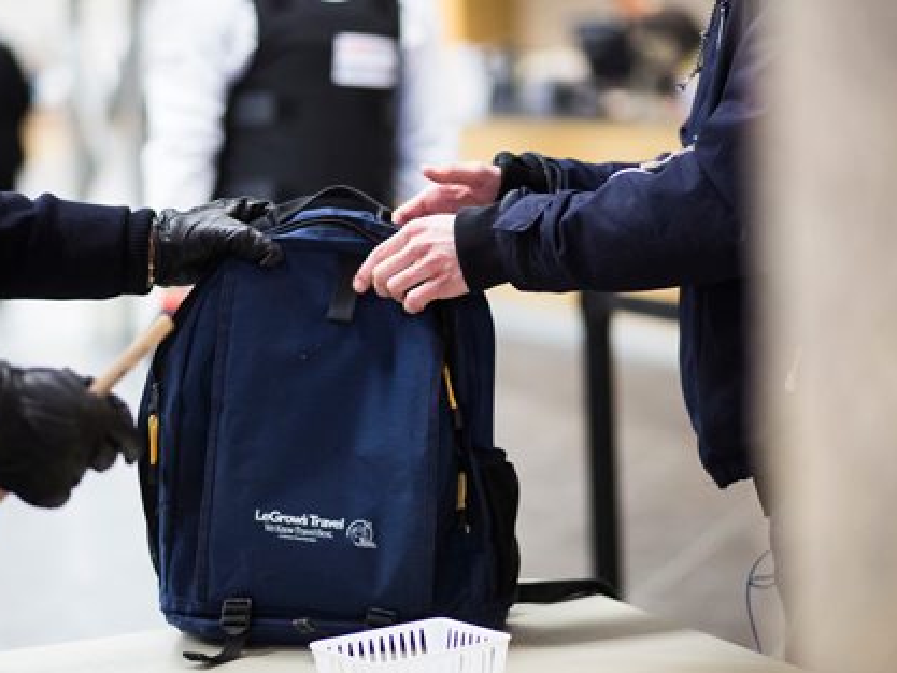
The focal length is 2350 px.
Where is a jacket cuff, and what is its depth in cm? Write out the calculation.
Pixel: (478, 248)
Endpoints: (472, 207), (485, 289)
Apparent size = sqrt((485 - 472)^2 + (289 - 207)^2) = 83 px
Actual size: about 8.9 cm
Depth = focal length * actual size / apparent size = 2350 * 8.9 / 83 = 252.0 cm
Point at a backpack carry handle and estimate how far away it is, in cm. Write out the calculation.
Pixel: (325, 201)
Endpoints: (254, 224), (388, 207)
Apparent size = sqrt((388 - 254)^2 + (224 - 207)^2) = 135 px
Actual size: about 15.3 cm
Depth = focal length * actual size / apparent size = 2350 * 15.3 / 135 = 266.3 cm
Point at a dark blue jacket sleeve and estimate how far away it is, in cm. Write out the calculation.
Pixel: (629, 216)
Endpoints: (467, 282), (743, 168)
Apparent size = sqrt((743 - 467)^2 + (282 - 168)^2) = 299 px
Actual size: about 31.1 cm
Depth = focal length * actual size / apparent size = 2350 * 31.1 / 299 = 244.4 cm
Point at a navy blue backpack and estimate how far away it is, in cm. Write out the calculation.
Pixel: (325, 446)
Endpoints: (295, 201), (343, 631)
Apparent size = sqrt((343 - 295)^2 + (631 - 201)^2) = 433 px
Actual size: about 47.5 cm
Depth = focal length * actual size / apparent size = 2350 * 47.5 / 433 = 257.8 cm
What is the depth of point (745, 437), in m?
2.517
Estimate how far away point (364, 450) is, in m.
2.561
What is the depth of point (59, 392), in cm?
204.1
